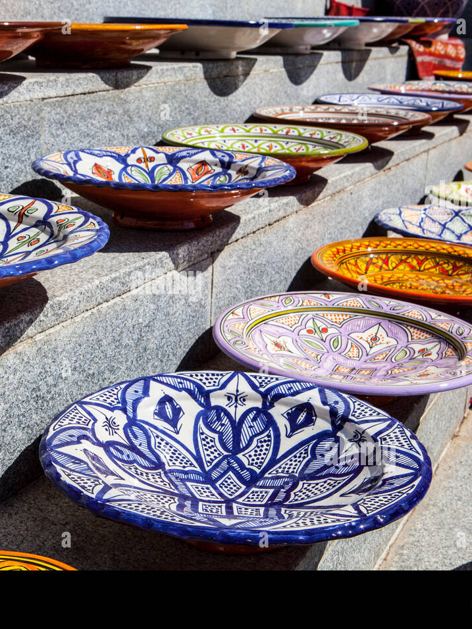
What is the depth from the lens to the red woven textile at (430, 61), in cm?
445.7
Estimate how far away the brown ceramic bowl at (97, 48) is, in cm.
187.2
